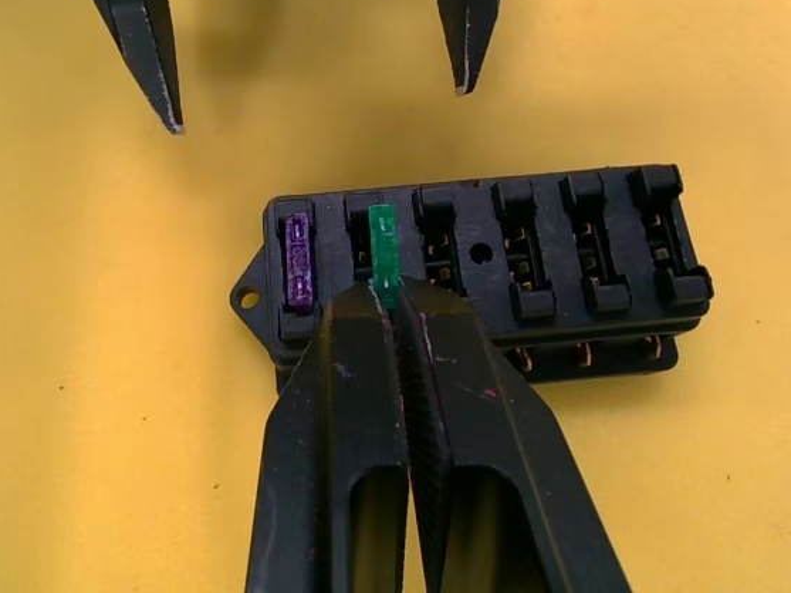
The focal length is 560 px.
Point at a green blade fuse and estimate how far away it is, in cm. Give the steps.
Pixel: (382, 245)
Endpoints: (382, 204), (388, 309)
Apparent size = sqrt((388 - 382)**2 + (309 - 204)**2) = 105 px
Actual size ~ 2.1 cm
Depth = focal length * actual size / apparent size = 560 * 2.1 / 105 = 11.2 cm
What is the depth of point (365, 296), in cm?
9.4
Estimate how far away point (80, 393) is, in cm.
13.6
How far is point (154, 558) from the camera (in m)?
0.124
